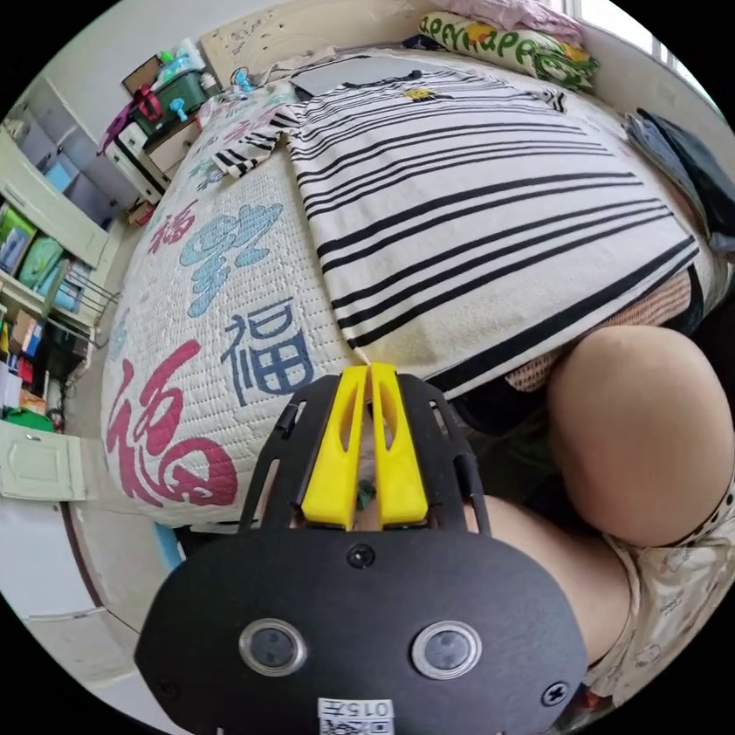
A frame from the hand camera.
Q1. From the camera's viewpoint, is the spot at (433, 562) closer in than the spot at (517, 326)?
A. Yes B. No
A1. A.

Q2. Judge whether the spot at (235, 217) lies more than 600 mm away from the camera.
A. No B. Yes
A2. A.

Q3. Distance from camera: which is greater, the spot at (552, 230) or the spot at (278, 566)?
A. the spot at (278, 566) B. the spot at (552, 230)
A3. B.

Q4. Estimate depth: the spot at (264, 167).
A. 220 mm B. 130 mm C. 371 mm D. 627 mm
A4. C.

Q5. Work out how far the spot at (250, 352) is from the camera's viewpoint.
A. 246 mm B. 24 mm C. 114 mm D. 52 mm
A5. A.

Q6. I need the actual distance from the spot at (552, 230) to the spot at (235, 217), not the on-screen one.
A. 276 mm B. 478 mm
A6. B.

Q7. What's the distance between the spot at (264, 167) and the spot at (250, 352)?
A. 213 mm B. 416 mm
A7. B.

